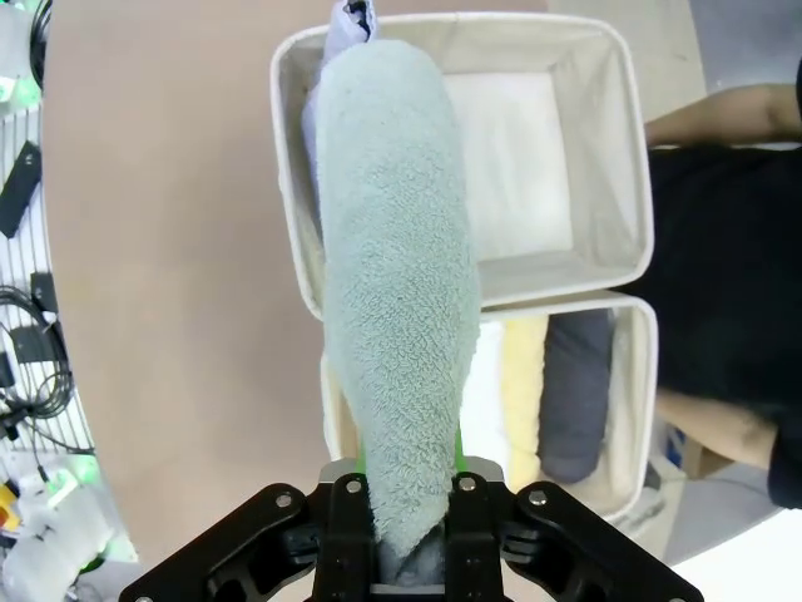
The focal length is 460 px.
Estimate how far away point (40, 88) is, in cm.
47.2
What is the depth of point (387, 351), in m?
0.116
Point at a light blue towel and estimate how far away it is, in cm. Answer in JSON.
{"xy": [402, 281], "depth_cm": 12.3}
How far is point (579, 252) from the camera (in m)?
0.450
